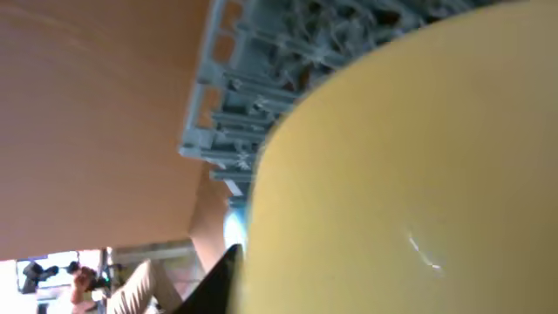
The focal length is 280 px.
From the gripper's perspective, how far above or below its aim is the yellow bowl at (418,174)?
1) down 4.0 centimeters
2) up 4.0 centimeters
2
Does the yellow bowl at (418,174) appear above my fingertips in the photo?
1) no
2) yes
2
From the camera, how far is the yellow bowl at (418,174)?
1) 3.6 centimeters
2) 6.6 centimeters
2
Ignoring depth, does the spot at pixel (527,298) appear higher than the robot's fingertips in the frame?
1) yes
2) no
2
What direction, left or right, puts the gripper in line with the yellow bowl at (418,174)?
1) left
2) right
2
